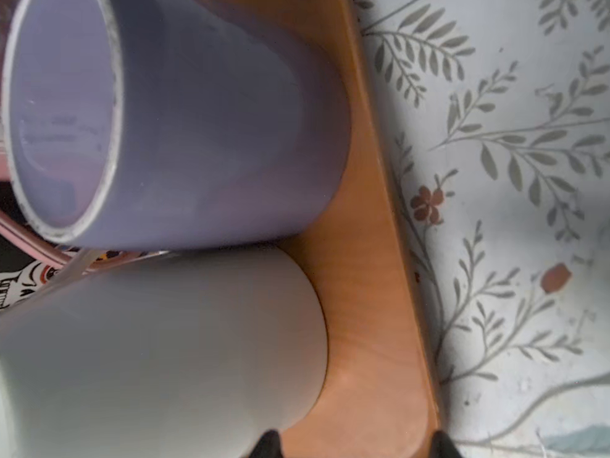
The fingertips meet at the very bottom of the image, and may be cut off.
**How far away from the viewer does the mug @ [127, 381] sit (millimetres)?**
115

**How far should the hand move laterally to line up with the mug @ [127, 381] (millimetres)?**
62 to the left

